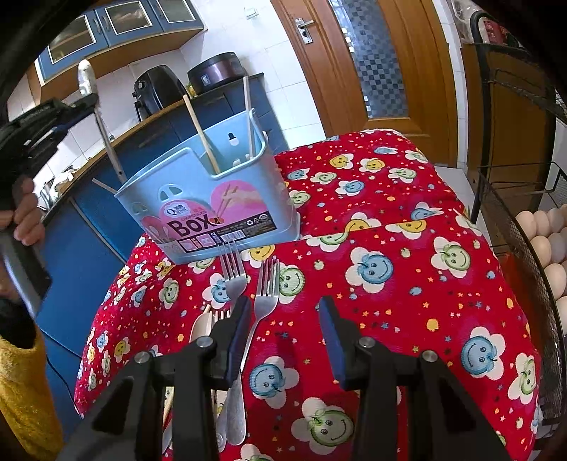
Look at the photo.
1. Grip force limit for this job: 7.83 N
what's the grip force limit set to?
The grip force limit is 7.83 N.
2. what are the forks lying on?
They're on a table covered with a red cloth printed with smiley-faced flowers.
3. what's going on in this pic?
In a tilted view of a kitchen, black gripper fingers point at forks and other cutlery on a table with a red patterned cloth, next to a light blue plastic basket, while a hand in a yellow sleeve holds a black device at the left.
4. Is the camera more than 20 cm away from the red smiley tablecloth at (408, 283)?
No.
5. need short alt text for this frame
Robot gripper over cutlery and a blue basket on a red flowery tablecloth in a kitchen.
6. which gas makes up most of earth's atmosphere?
nitrogen
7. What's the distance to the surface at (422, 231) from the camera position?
Approx. 16.2 cm.
